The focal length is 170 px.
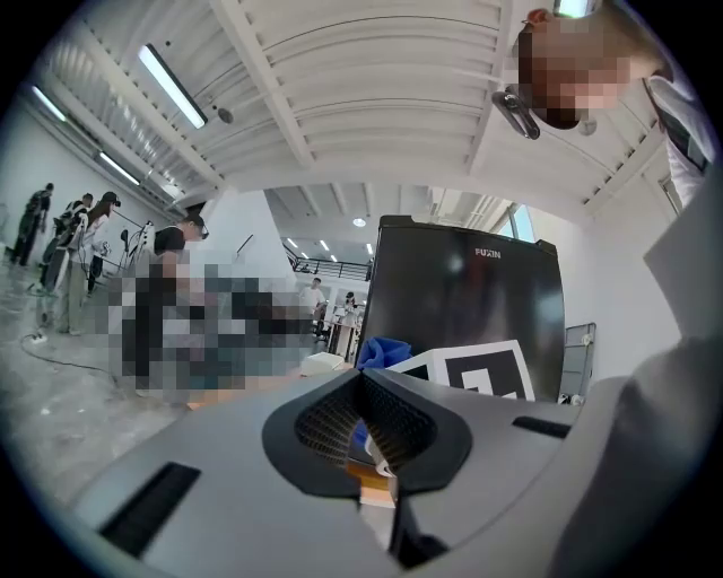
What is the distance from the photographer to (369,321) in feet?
0.928

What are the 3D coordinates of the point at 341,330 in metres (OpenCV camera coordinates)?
(-0.373, 0.981, 3.757)

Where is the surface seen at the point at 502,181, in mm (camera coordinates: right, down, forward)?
(1596, -1174, 1382)

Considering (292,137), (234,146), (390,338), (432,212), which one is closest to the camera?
(390,338)

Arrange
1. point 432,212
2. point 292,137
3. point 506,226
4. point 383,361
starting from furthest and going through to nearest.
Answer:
point 432,212 > point 506,226 > point 292,137 > point 383,361

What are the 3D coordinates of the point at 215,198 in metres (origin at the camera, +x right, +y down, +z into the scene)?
(-2.404, -1.493, 2.182)

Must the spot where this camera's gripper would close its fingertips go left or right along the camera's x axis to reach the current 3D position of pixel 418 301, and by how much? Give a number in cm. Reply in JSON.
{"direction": "right", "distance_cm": 9.3}

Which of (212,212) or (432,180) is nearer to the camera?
(432,180)

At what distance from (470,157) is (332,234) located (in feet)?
18.752

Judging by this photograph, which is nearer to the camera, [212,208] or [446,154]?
[446,154]

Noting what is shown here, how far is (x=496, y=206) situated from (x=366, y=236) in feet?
14.210

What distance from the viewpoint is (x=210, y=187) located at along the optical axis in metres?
2.250

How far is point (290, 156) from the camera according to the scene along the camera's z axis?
1843 millimetres

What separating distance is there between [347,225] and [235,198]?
4.316m

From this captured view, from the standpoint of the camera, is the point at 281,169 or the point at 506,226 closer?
the point at 281,169

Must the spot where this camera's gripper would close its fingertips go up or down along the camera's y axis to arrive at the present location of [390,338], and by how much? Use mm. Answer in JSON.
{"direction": "down", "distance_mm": 30}

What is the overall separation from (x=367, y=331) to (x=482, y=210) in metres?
6.231

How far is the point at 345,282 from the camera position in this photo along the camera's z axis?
5.746 m

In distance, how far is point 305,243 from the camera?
699.4 cm

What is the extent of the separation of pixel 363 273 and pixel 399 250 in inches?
224.58

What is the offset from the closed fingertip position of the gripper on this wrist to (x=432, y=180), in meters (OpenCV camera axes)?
(0.801, -1.226, 1.504)

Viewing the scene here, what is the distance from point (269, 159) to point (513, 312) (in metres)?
2.890

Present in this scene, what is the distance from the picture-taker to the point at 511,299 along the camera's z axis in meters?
0.244

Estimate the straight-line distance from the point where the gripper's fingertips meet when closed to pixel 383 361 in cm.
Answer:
11.7

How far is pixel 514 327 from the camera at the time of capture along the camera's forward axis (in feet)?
0.759

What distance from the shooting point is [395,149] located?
159.1 cm

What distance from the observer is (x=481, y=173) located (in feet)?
4.693
